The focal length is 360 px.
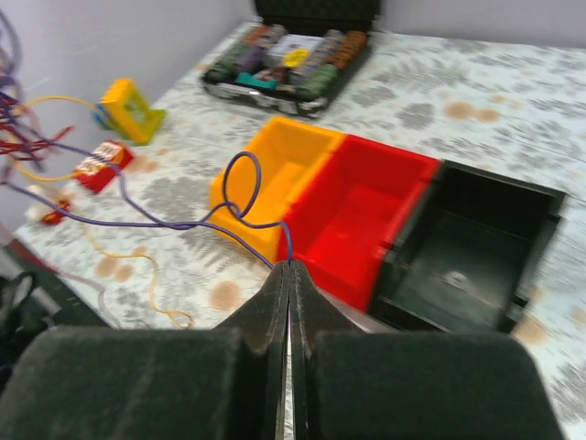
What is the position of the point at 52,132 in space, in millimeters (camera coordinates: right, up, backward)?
(-475, 180, -701)

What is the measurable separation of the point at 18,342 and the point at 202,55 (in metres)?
0.730

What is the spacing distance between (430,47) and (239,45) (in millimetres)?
375

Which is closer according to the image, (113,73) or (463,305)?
(463,305)

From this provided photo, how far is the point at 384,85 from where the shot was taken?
0.610m

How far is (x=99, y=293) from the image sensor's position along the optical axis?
514mm

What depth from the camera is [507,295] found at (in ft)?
1.183

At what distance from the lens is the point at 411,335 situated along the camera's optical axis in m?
0.035

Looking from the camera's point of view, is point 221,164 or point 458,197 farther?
point 221,164

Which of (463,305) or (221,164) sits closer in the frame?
(463,305)

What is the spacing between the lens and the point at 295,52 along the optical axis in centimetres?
68.5

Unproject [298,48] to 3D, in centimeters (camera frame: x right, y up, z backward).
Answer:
(0.9, 34.0, -69.3)

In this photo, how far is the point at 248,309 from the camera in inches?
3.71

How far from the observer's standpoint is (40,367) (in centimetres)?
3.3

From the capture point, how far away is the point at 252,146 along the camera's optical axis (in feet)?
1.598

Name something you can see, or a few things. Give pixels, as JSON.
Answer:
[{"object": "purple cable", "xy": [239, 188]}, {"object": "knot", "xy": [13, 137]}]

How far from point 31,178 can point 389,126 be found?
67.2 cm

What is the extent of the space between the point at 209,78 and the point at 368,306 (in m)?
0.564
